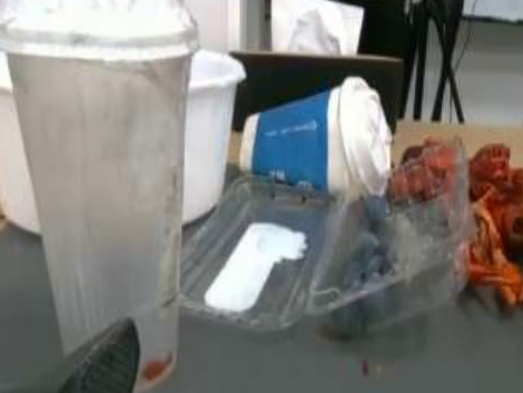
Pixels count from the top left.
<question>Depth estimate for the cup at 327,139, please. [meters] Just the number.</question>
<answer>0.489</answer>
<question>Along its longest axis, how long is the cup at 327,139? [meters] Just the number.</question>
<answer>0.138</answer>
